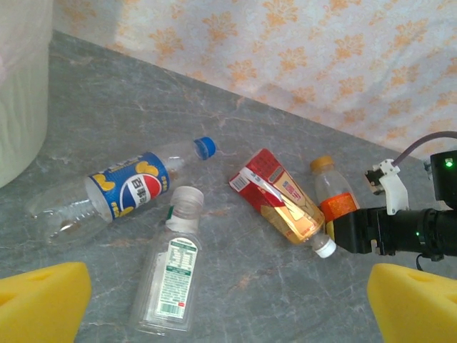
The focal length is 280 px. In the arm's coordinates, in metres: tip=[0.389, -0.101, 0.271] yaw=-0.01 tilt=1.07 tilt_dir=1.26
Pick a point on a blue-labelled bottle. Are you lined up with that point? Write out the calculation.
Blue-labelled bottle: at (128, 187)
Where the gripper would land if lowered vertically: (115, 320)
Gap right in the picture ≈ -0.017 m, after correcting for the viewing angle (in raw pixels, the point is right of the landing spot)
Gap up in the picture ≈ 0.123 m
Picture right, in the arm's axes = (cos(yaw), sin(yaw)) = (cos(-0.01), sin(-0.01)) = (1.000, -0.010)
Picture up, in the arm's axes = (-sin(yaw), cos(yaw)) = (0.010, 1.000)
Move = gap right × picture right + gap up × picture up = -0.017 × (1.000, -0.010) + 0.123 × (0.010, 1.000) = (-0.016, 0.123) m
Goal = tip + move = (0.389, -0.101) + (-0.016, 0.123) = (0.373, 0.022) m
Distance to move = √((-0.016)² + 0.123²) = 0.124 m
Lined up (within 0.02 m)? 0.124 ≥ 0.02, so no
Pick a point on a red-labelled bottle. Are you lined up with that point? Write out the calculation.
Red-labelled bottle: at (283, 208)
Where the gripper would land if lowered vertically: (115, 320)
Gap right in the picture ≈ 0.188 m
Gap up in the picture ≈ 0.140 m
Picture right, in the arm's axes = (cos(yaw), sin(yaw)) = (cos(-0.01), sin(-0.01)) = (1.000, -0.010)
Picture up, in the arm's axes = (-sin(yaw), cos(yaw)) = (0.010, 1.000)
Move = gap right × picture right + gap up × picture up = 0.188 × (1.000, -0.010) + 0.140 × (0.010, 1.000) = (0.189, 0.138) m
Goal = tip + move = (0.389, -0.101) + (0.189, 0.138) = (0.578, 0.037) m
Distance to move = √(0.189² + 0.138²) = 0.234 m
Lined up (within 0.02 m)? 0.234 ≥ 0.02, so no
